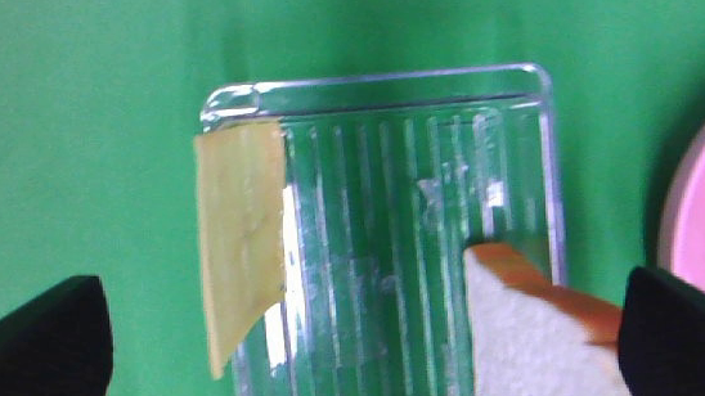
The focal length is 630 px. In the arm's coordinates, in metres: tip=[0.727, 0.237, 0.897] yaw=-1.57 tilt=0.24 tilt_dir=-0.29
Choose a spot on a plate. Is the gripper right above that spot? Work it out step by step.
Plate: pixel (697, 248)
Spot straight below the gripper: (332, 169)
Error right in the picture ≈ 0.160 m
Error up in the picture ≈ -0.031 m
Picture right, in the arm's axes = (cos(yaw), sin(yaw)) = (cos(-1.57), sin(-1.57)) = (0.001, -1.000)
Picture up, in the arm's axes = (-sin(yaw), cos(yaw)) = (1.000, 0.001)
Move = error right × picture right + error up × picture up = 0.160 × (0.001, -1.000) + (-0.031) × (1.000, 0.001) = (-0.031, -0.160) m
Target = tip + move = (0.727, 0.237) + (-0.031, -0.160) = (0.696, 0.077) m
Length of the move = √((-0.031)² + (-0.160)²) = 0.163 m
Lined up (within 0.02 m)? 0.163 ≥ 0.02, so no
